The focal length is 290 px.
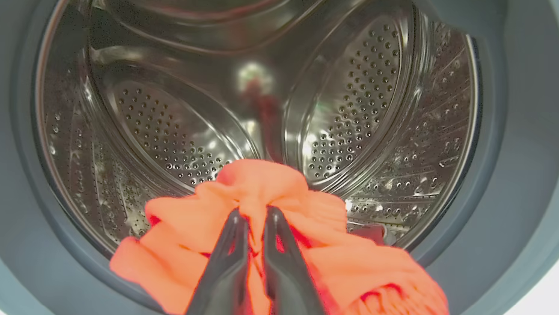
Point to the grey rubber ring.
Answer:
[532,138]

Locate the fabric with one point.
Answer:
[363, 289]

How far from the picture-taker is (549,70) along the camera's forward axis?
0.436 feet

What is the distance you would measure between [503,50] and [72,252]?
298mm

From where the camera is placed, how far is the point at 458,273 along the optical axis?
0.189m

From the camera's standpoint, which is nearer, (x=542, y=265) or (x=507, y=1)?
(x=507, y=1)

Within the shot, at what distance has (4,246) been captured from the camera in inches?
6.12

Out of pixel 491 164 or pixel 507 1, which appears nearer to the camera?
pixel 507 1

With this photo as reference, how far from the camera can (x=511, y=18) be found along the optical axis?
12.4 cm

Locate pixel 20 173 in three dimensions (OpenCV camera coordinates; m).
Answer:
(-0.173, 0.009, 0.180)

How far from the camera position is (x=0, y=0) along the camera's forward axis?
0.121 meters

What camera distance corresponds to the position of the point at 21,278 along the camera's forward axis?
0.527 ft

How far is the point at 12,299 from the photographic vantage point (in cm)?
15.6

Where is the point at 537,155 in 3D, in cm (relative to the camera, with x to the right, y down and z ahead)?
(12.8, -0.1, 15.2)

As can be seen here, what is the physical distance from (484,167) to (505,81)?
0.052 metres

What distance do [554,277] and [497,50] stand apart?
17.3cm

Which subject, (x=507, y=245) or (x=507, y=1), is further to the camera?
(x=507, y=245)

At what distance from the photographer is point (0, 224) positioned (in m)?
0.155

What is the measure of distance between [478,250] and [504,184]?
0.044 m
